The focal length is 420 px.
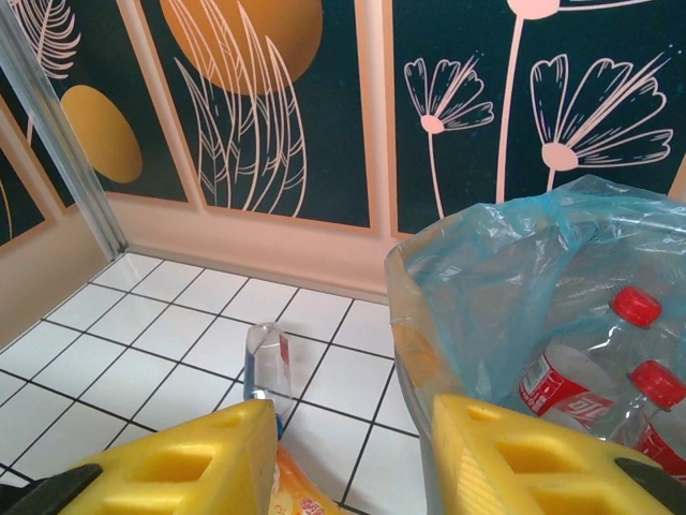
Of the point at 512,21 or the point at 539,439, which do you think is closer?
the point at 539,439

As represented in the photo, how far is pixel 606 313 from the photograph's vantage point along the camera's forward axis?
0.34 meters

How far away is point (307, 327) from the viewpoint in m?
0.65

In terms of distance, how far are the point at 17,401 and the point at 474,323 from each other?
2.096 ft

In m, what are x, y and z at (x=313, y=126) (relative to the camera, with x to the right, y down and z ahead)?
(-0.040, -0.184, 0.575)

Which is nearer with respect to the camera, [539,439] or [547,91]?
[539,439]

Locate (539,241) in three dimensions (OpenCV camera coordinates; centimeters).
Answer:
(14.3, -1.5, 30.5)

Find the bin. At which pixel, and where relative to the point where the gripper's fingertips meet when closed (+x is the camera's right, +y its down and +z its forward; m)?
[504, 279], offset (0.117, -0.022, 0.218)

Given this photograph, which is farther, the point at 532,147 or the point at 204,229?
the point at 204,229

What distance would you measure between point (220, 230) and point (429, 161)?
1.365 feet

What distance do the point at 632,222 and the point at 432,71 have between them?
0.897 feet

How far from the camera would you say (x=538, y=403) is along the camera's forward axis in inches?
13.71

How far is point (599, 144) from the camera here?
17.87 inches

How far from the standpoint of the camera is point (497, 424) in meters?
0.07

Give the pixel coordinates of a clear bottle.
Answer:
(268, 359)

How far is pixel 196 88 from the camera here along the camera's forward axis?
0.61 meters

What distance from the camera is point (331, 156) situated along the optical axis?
0.59 m

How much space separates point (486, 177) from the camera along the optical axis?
52.5cm

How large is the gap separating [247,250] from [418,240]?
0.56 meters
